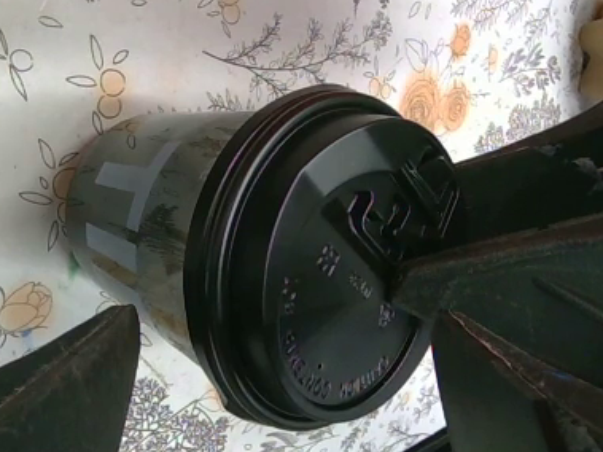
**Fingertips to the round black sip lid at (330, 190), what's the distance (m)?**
0.033

